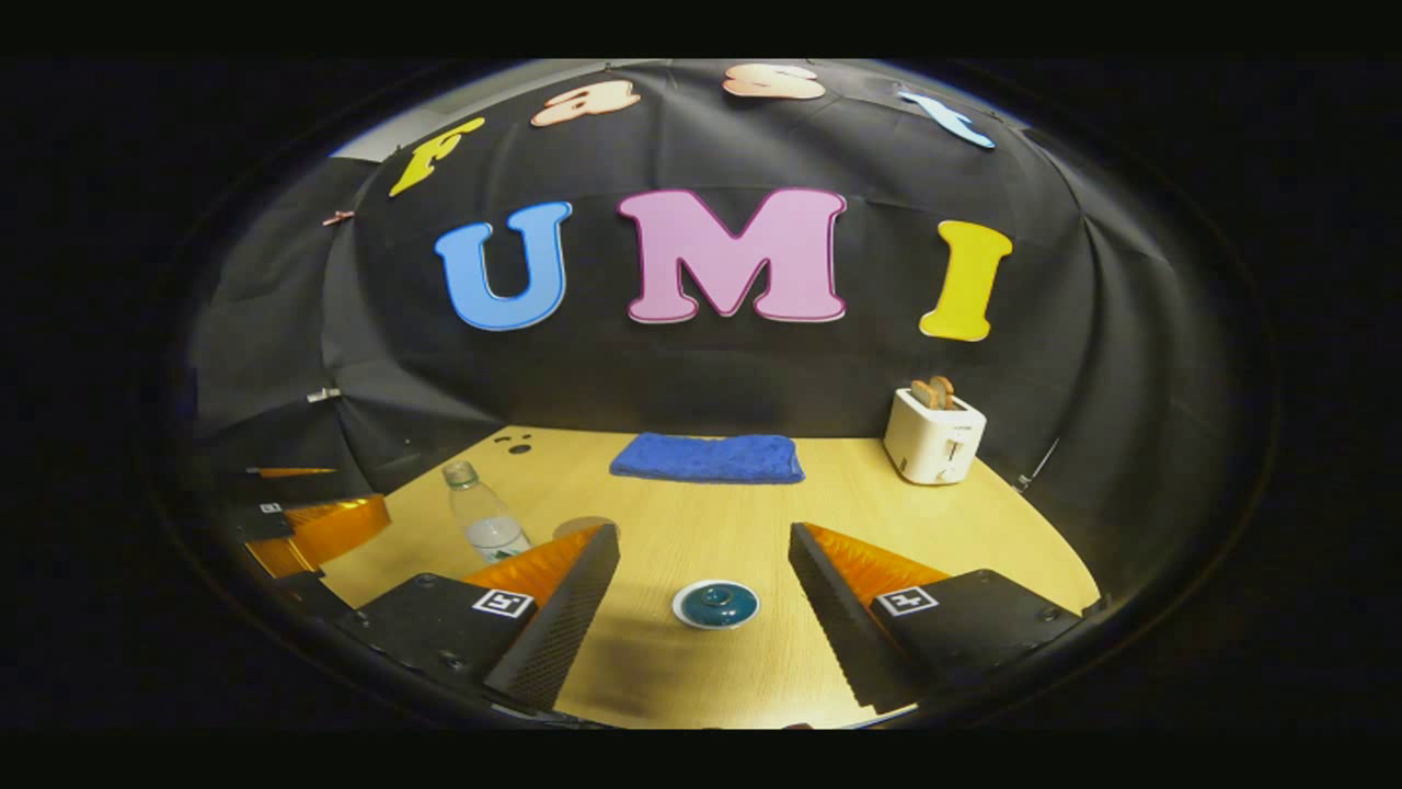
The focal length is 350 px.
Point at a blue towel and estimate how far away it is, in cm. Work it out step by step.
Location: (747, 458)
Edge pixels: (618, 456), (796, 459)
Span in the image = sqrt((796 - 618)^2 + (459 - 456)^2) = 178 px
Actual span: about 35.4 cm
Depth = focal length * actual span / span in the image = 350 * 35.4 / 178 = 69.6 cm
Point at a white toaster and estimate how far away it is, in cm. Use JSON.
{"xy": [932, 436], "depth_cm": 53.2}
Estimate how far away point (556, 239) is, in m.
0.557
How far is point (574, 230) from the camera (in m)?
0.553
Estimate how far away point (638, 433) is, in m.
0.795
